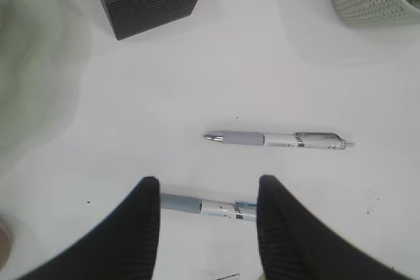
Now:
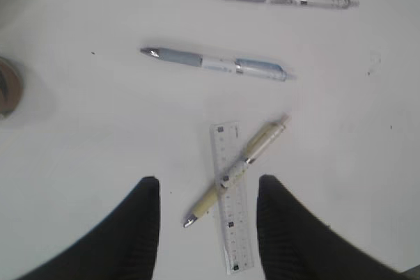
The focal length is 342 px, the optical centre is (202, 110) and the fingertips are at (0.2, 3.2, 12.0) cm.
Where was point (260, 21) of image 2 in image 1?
[258, 162]
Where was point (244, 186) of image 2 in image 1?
out of view
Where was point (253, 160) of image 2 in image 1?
out of view
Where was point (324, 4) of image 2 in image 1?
[321, 146]
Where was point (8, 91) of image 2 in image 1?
out of view
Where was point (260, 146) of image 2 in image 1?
out of view
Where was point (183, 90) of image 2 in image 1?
[181, 238]
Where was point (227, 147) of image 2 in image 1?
out of view
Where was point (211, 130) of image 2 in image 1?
out of view
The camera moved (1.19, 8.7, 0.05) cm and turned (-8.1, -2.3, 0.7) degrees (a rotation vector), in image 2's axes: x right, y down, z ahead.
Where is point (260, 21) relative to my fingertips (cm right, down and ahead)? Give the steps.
Match in image 1: (258, 162)
Lens distortion: small
Corrected for the turn = (258, 162) rotated by (8.1, 2.3, -0.7) degrees = (272, 113)
Disparity in y = 113 - 21 = 92 px
Pixels from centre = 113 - 110 = 3 px
Depth = (focal length × move down - pixels from centre × move ahead) / disparity = (342 × 8.7 - 3 × 0.05) / 92 = (2975.4 - 0.15) / 92 = 2975.25 / 92 = 32.3 cm
Right of the camera = (x - centre x) × depth / focal length = (260 - 202) × 32.3 / 342 = 5.5 cm
Down from the camera = (y - centre y) × depth / focal length = (21 - 110) × 32.3 / 342 = -8.4 cm
From the fingertips = (right, down, depth) - fingertips = (5.5, -8.4, 32.3) - (0.2, 3.2, 12.0) = (5.3, -11.6, 20.3) cm
If I closed now, would that point be between the fingertips? no
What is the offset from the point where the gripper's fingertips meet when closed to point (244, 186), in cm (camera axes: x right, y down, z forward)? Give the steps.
Match in image 1: out of view, so can't triangulate
Depth by eye ≈ 33.9 cm
Right of the camera = (x - centre x) × depth / focal length = (244 - 202) × 33.9 / 342 = 4.2 cm
Down from the camera = (y - centre y) × depth / focal length = (186 - 110) × 33.9 / 342 = 7.5 cm
From the fingertips = (right, down, depth) - fingertips = (4.2, 7.5, 33.9) - (0.2, 3.2, 12.0) = (4.0, 4.3, 21.9) cm
If I closed now, would that point be between the fingertips? no
